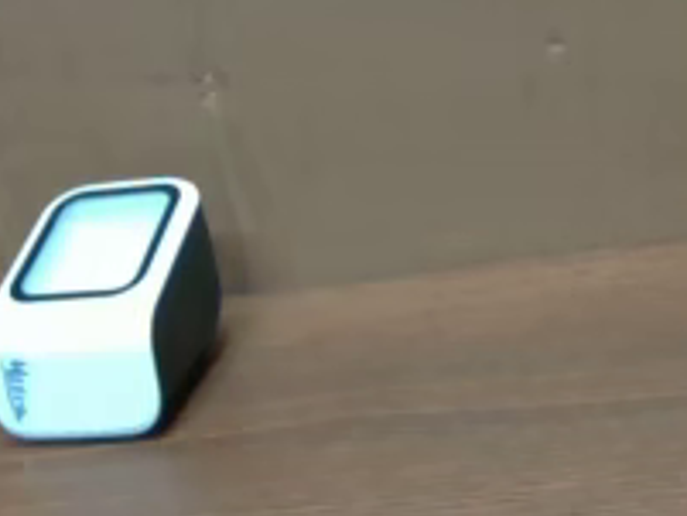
Is the spot at column 661, row 449 at a shallower depth than the spot at column 268, row 158?
[a] No
[b] Yes
Answer: b
quick q: the spot at column 309, row 152 farther from cam than the spot at column 353, row 418?
[a] Yes
[b] No
Answer: a
What is the distance between the camera and the spot at column 405, row 107?
[a] 57.0 in
[b] 87.4 in
[c] 37.1 in
[d] 24.2 in
Answer: d
Depth estimate for the spot at column 432, row 134, please.
[a] 24.3 in
[b] 50.6 in
Answer: a
